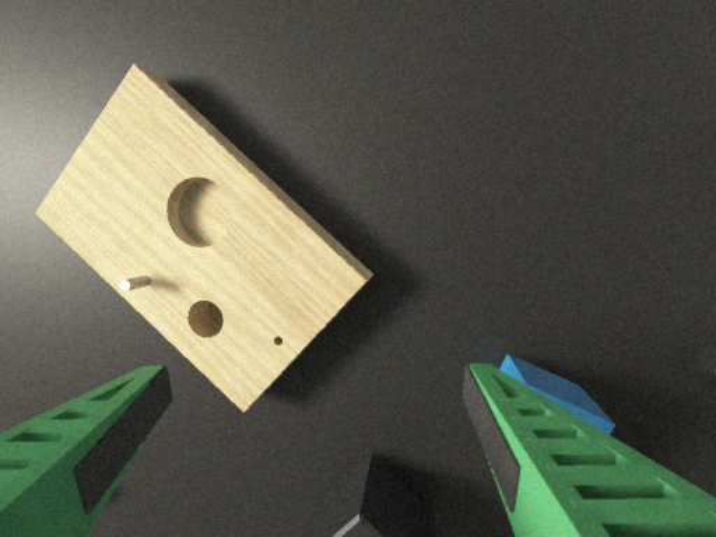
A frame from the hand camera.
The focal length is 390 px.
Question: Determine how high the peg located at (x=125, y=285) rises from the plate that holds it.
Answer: roughly 1.2 centimetres

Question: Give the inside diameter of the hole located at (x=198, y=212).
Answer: roughly 2.9 centimetres

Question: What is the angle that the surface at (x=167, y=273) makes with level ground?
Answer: roughly 0 degrees

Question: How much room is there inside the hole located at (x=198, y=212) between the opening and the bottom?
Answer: roughly 0.8 centimetres

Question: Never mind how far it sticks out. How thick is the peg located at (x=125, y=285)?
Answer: roughly 0.5 centimetres

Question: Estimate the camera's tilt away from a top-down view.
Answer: roughly 12 degrees

